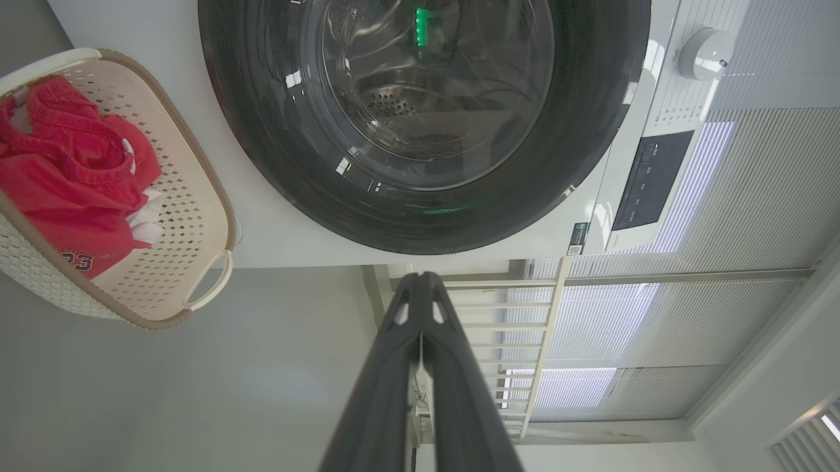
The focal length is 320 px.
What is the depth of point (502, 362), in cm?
229.6
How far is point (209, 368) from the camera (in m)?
0.62
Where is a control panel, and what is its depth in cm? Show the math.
Position in the image: (650, 177)
Edge pixels: (631, 227), (667, 134)
Span in the image = √((667 - 631)² + (227 - 134)²) = 100 px
Real span ≈ 14.6 cm
Depth = focal length × real span / span in the image = 320 × 14.6 / 100 = 46.7 cm
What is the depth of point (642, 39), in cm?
30.7
